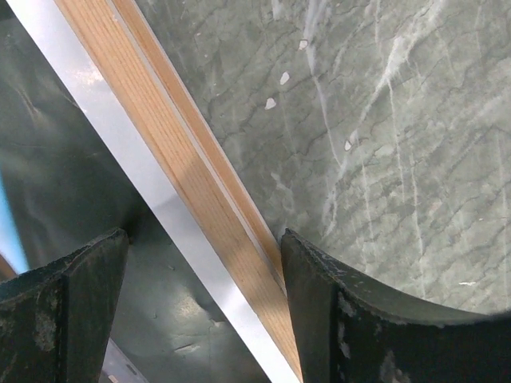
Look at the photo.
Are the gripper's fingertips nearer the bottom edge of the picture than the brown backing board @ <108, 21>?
yes
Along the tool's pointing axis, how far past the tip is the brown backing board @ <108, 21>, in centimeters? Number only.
4.0
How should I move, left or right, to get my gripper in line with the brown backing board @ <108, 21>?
left
